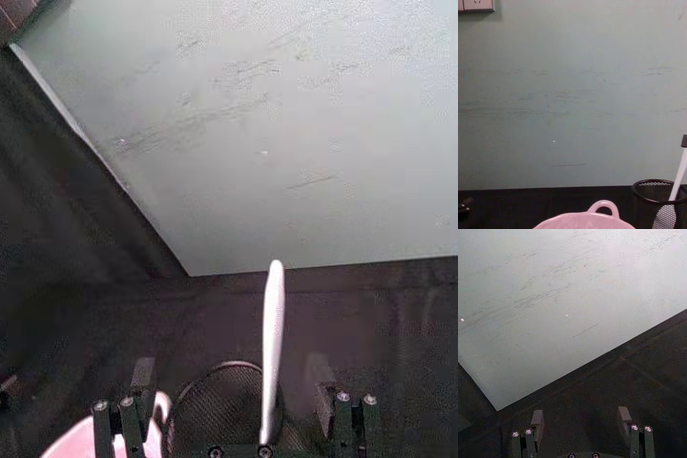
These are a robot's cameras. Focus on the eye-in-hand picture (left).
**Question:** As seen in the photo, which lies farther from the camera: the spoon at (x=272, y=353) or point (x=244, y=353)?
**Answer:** point (x=244, y=353)

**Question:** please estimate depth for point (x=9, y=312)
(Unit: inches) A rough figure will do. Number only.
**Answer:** 34

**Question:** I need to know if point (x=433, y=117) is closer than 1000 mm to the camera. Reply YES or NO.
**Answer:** YES

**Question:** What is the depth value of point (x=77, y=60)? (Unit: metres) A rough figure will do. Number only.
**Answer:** 0.78

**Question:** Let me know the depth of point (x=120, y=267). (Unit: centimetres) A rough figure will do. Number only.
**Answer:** 103

